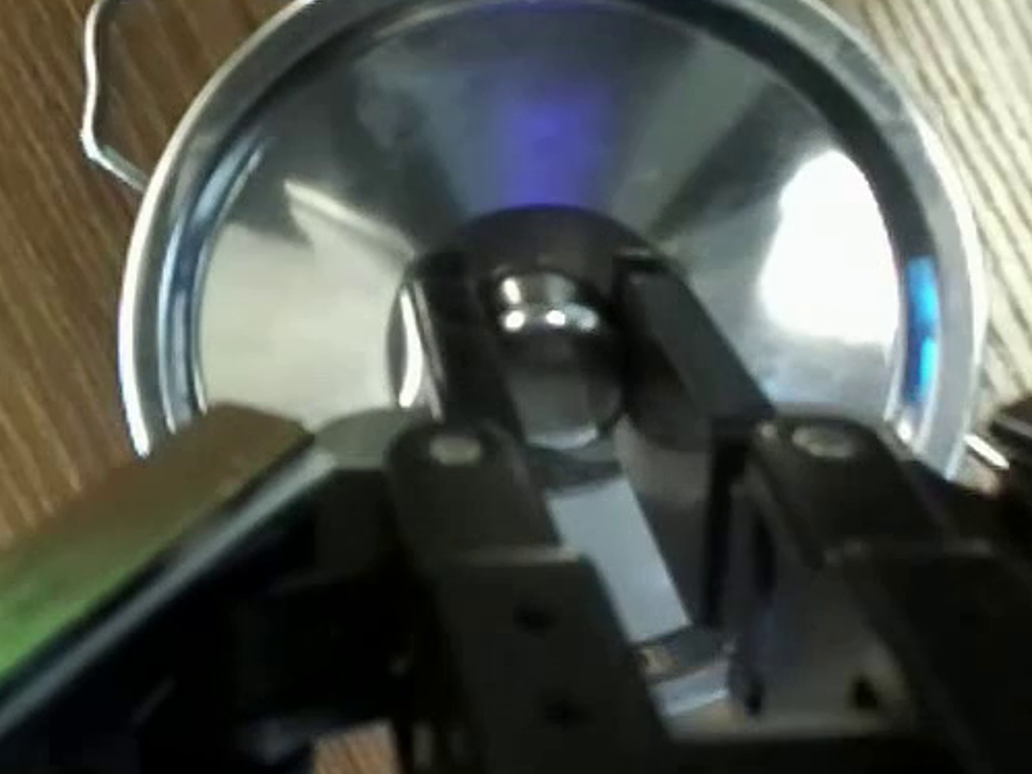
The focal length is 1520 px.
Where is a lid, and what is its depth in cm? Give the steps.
Position in the image: (567, 61)
Opposite edges: (153, 180), (959, 201)
Span in pixels = sqrt((959 - 153)^2 + (201 - 180)^2) = 806 px
Physical span ≈ 9.8 cm
Depth = focal length * physical span / span in pixels = 1520 * 9.8 / 806 = 18.5 cm
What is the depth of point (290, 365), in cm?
19.4
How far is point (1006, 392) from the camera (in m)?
0.227
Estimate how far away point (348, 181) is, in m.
0.189
